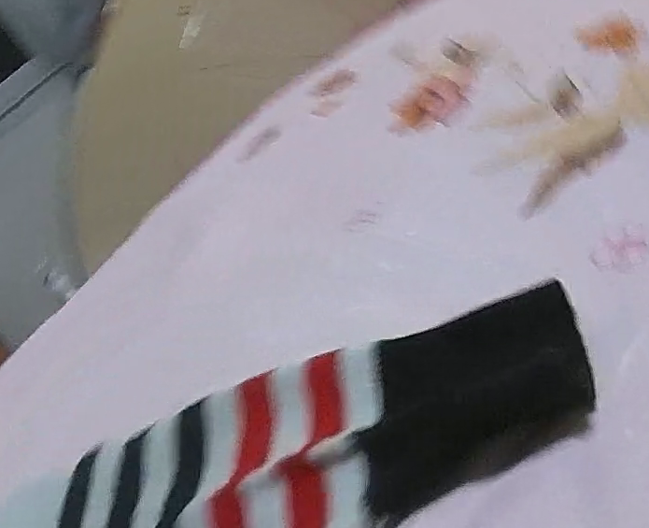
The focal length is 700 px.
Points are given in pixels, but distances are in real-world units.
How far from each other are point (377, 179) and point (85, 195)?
137.7cm

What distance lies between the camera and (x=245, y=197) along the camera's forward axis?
505 mm

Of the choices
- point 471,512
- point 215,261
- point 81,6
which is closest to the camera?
point 471,512

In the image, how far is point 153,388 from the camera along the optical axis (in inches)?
14.25

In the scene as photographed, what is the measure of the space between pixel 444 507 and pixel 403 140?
27.1 centimetres

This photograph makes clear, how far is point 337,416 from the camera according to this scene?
0.849 feet

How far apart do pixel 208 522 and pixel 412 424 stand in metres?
0.090

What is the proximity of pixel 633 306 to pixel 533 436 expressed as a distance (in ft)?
0.200

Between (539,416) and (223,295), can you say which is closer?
(539,416)

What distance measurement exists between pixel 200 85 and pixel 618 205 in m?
1.560

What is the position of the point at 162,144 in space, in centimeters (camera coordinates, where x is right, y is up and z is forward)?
(-39.8, 30.4, 169.3)

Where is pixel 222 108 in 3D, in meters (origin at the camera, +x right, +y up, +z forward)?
(-0.258, 0.399, 1.749)

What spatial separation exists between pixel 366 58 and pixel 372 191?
0.234 m

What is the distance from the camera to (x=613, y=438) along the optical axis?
0.192m

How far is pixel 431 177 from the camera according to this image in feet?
1.227

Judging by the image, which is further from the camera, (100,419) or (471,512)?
(100,419)

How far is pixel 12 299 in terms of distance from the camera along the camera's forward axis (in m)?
1.617

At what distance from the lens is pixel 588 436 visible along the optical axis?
7.76 inches

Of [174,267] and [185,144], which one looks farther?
[185,144]

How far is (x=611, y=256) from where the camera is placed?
0.827ft

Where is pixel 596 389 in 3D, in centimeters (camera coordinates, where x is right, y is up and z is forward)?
(8.5, -3.7, 20.5)

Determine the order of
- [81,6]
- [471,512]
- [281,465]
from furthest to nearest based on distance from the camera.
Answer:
[81,6], [281,465], [471,512]

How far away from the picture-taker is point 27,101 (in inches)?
63.41
